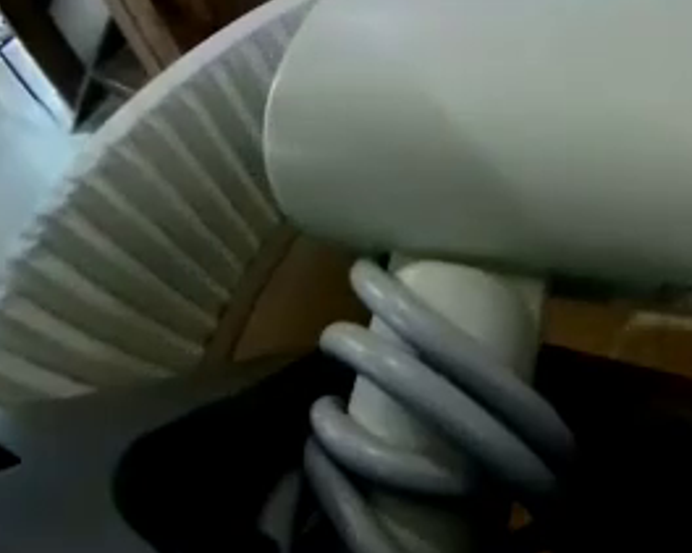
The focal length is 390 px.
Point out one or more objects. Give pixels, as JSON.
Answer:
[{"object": "hair dryer", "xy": [570, 142]}]

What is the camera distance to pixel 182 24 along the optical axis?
0.47 meters

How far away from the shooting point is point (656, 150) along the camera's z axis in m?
0.04

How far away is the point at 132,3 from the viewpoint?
0.44 m

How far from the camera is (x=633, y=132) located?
0.04 meters

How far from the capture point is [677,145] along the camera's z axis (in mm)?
40

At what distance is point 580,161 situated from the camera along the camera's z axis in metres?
0.05
